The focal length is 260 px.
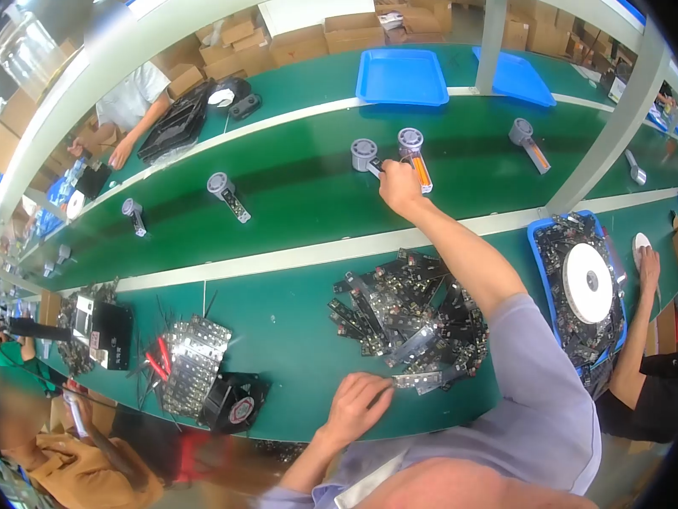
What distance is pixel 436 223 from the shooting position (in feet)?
1.283

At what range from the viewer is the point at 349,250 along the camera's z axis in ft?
1.649

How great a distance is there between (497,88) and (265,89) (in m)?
0.871

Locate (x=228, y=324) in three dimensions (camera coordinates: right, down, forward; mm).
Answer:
(-231, 149, 500)

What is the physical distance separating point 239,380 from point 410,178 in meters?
0.464

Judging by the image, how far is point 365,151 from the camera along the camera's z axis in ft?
1.751

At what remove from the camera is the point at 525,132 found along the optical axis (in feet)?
1.618

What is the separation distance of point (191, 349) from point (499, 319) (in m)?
0.541

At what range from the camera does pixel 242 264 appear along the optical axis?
550mm

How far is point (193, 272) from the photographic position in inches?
22.02

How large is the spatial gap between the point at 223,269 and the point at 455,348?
50.5 cm

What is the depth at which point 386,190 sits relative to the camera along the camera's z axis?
467mm

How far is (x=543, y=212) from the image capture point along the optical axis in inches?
18.44

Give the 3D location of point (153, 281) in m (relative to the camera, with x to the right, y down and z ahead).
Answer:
(-0.486, 0.075, 0.561)

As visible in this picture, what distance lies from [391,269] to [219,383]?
1.187 feet

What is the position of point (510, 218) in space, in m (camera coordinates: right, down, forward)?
(0.373, -0.075, 0.472)

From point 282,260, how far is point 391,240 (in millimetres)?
223

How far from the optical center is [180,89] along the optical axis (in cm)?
193.4

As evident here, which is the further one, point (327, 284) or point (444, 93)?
point (444, 93)
